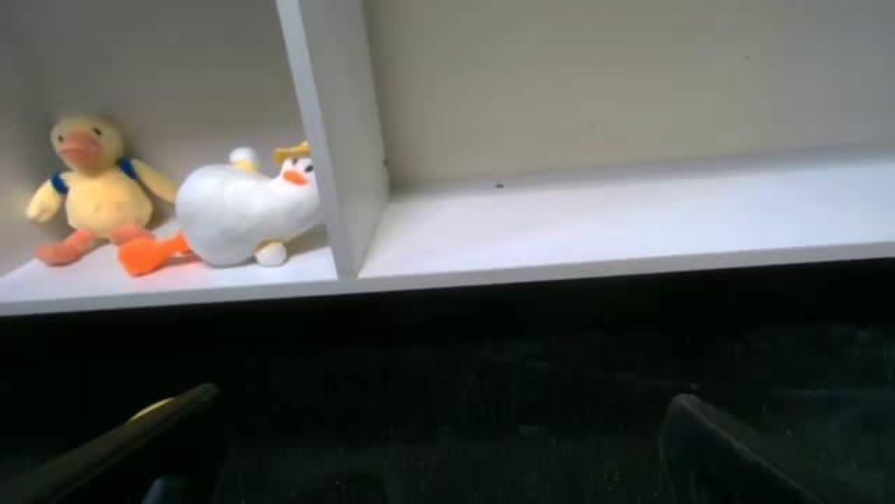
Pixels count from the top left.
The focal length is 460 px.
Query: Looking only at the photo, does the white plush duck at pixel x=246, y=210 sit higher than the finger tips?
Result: Yes
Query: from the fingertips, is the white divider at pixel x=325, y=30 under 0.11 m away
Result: No
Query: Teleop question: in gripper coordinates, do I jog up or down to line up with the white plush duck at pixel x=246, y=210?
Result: Down
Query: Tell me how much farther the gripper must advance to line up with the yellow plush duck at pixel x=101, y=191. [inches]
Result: 11.6 in
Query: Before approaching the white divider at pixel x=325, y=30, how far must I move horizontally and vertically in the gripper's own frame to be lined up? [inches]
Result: Left: 3.2 in and up: 2.5 in
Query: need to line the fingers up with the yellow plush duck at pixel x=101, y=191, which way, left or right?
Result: Left
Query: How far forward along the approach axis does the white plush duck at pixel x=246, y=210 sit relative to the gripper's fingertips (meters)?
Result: 0.224 m
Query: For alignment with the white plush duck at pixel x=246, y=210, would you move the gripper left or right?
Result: Left
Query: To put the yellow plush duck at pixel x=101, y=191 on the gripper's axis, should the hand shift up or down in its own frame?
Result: Down
